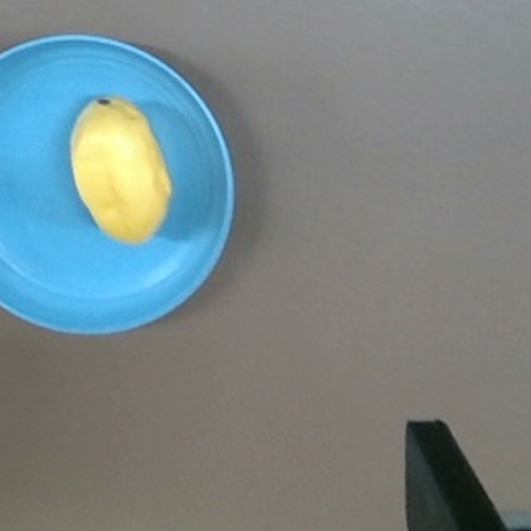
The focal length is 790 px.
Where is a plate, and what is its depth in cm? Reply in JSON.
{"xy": [21, 230], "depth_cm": 53.3}
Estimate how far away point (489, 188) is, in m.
0.509
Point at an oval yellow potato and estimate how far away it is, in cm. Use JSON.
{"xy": [121, 169], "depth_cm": 45.5}
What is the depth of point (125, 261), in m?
0.529
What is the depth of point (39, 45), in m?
0.490
